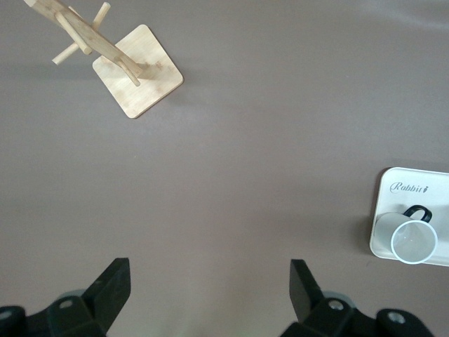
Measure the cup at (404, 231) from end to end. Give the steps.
Real size ~ 10.7 cm
Edge pixels: (399, 213), (413, 263)
Size in the image = sqrt((413 - 399)**2 + (263 - 213)**2) = 52 px
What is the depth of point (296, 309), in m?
0.13
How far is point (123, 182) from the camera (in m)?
0.66
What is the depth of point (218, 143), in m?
0.65
